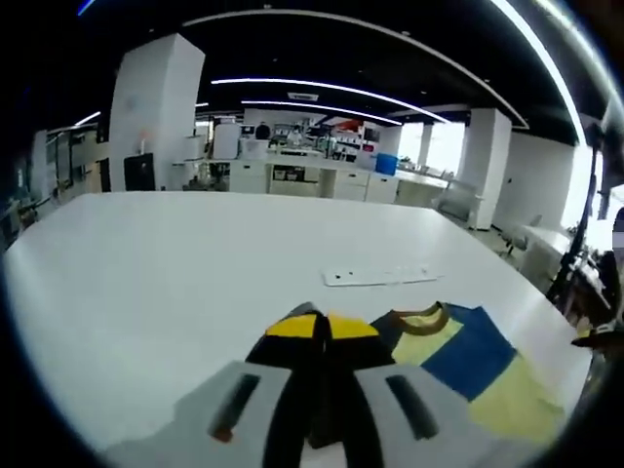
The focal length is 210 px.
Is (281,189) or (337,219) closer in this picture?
(337,219)

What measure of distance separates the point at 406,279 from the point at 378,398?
44.1cm

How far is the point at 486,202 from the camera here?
3.351m

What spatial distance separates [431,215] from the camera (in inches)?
37.95

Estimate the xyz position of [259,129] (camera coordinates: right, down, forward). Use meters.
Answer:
(-1.880, -3.105, 5.701)

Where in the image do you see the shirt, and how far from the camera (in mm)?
(468, 366), 208 mm

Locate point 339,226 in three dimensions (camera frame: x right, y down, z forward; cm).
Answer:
(6.5, -0.7, 67.7)

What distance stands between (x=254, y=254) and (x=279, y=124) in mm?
6693

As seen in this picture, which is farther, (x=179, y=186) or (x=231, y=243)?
(x=179, y=186)

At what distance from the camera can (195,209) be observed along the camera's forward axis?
66.4cm

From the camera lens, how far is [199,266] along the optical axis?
38.4 cm

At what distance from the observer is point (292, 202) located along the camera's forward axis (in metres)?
0.856

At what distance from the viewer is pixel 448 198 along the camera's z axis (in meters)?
2.469

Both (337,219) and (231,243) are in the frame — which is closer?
(231,243)

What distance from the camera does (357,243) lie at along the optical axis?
582mm

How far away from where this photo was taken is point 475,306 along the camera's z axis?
13.72 inches

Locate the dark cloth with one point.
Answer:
(328, 390)

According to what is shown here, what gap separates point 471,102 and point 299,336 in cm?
566.4

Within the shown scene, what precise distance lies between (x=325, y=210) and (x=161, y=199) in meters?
0.750
